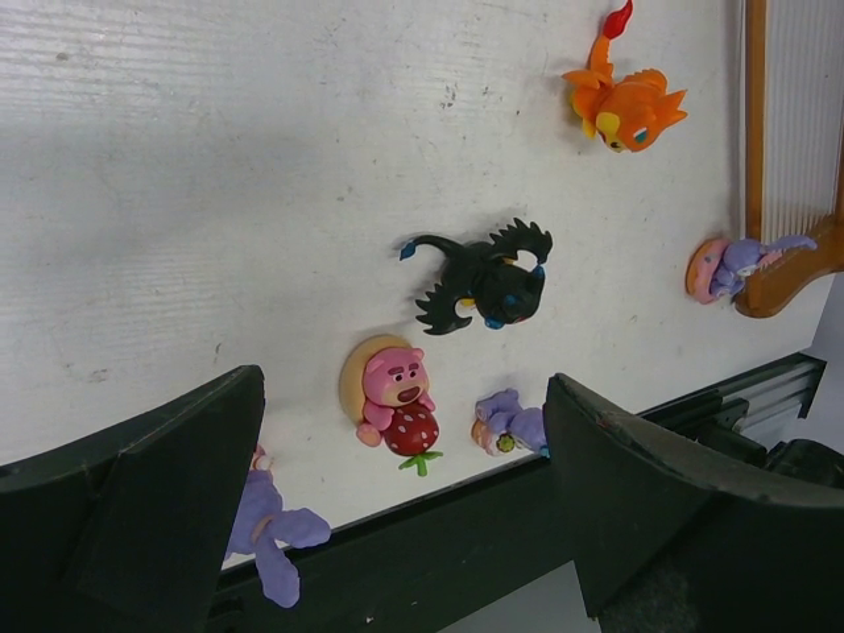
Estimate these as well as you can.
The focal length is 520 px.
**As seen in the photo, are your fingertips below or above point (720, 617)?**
In the photo, the fingertips are above point (720, 617).

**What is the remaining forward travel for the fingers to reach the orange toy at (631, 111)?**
19.7 centimetres along the approach axis.

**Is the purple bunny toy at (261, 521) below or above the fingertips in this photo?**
In the photo, the purple bunny toy at (261, 521) is below the fingertips.

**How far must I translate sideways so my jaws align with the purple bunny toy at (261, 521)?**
It comes to 6.8 centimetres to the left.

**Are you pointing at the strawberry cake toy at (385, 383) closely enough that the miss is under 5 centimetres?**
no

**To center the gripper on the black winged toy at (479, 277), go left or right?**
right

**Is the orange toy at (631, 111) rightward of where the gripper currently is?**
yes

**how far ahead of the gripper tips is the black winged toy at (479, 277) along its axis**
12.5 centimetres forward.

